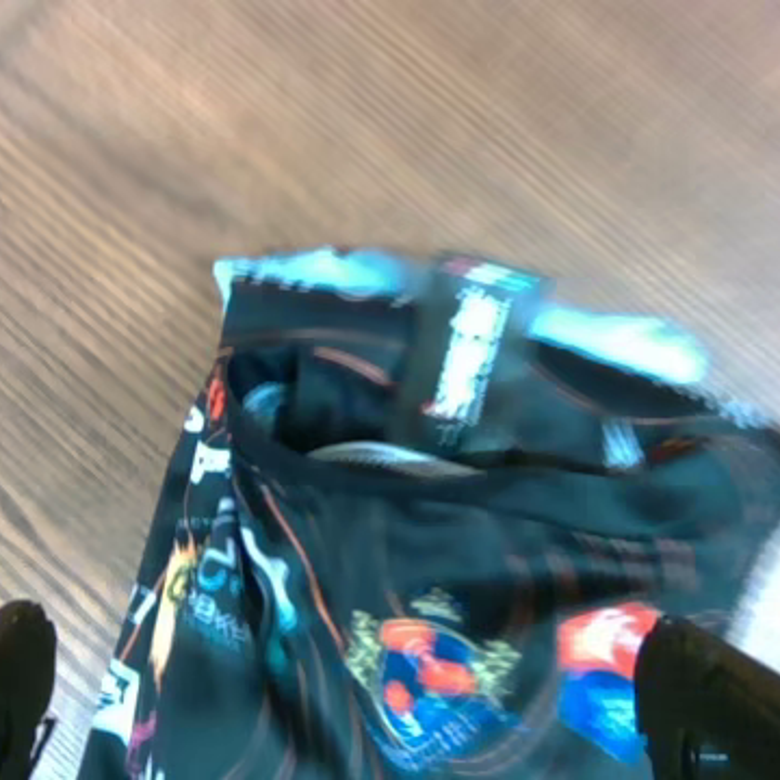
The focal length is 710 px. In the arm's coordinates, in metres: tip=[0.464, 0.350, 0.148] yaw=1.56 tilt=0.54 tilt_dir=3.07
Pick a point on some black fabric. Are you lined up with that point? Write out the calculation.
Black fabric: at (360, 596)
Going straight down, the gripper lands at: (333, 552)
Error right in the picture: about 0.007 m
Error up in the picture: about -0.011 m
Picture right, in the arm's axes = (cos(yaw), sin(yaw)) = (cos(1.56), sin(1.56)) = (0.011, 1.000)
Picture up, in the arm's axes = (-sin(yaw), cos(yaw)) = (-1.000, 0.011)
Move = error right * picture right + error up * picture up = 0.007 * (0.011, 1.000) + (-0.011) * (-1.000, 0.011) = (0.011, 0.007) m
New position = tip + move = (0.464, 0.350) + (0.011, 0.007) = (0.475, 0.357) m
Length of the move = sqrt(0.011^2 + 0.007^2) = 0.013 m
Lined up (within 0.02 m)? 0.013 < 0.02, so yes
